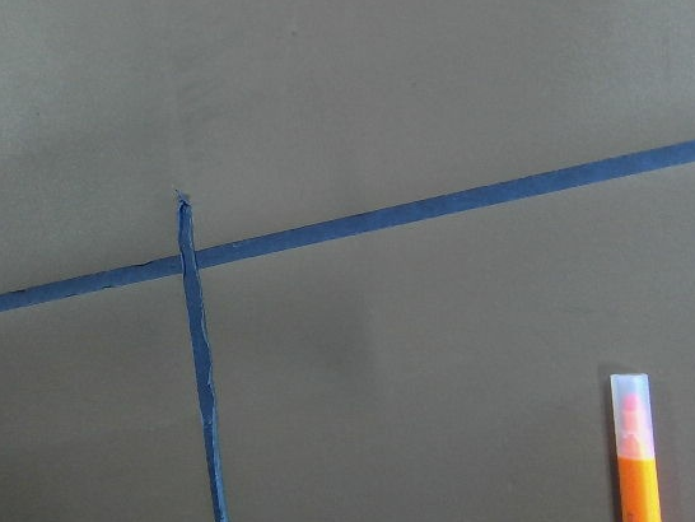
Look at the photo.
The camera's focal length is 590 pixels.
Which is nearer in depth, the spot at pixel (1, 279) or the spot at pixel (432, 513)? spot at pixel (432, 513)
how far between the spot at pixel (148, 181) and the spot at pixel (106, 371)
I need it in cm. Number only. 10.6
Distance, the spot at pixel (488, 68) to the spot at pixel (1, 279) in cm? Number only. 29.4
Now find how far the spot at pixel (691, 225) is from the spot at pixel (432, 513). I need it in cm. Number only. 18.2
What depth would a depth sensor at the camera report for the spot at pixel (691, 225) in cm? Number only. 27.1
